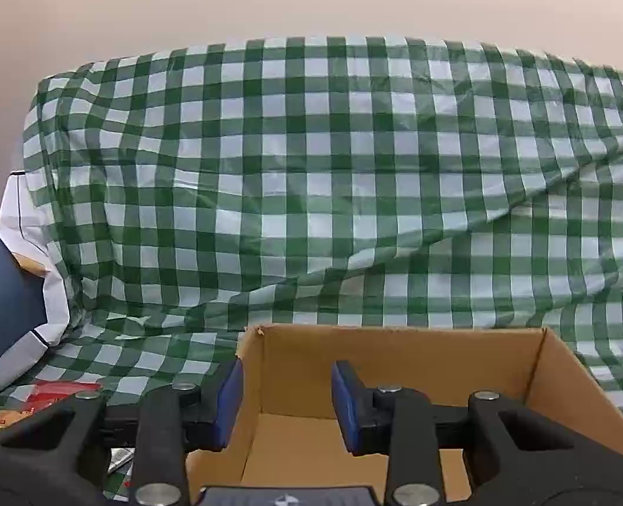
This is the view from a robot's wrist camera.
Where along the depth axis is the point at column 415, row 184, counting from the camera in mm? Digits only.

597

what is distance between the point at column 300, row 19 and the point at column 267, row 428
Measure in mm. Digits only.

645

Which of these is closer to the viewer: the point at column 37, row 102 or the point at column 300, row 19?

point at column 37, row 102

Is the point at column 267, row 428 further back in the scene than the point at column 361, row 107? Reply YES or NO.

NO

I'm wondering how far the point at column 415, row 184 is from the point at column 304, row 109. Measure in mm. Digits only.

189

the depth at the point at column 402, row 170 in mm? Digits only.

597

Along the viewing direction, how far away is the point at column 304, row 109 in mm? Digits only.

605

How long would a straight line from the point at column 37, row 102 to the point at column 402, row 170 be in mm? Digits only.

585

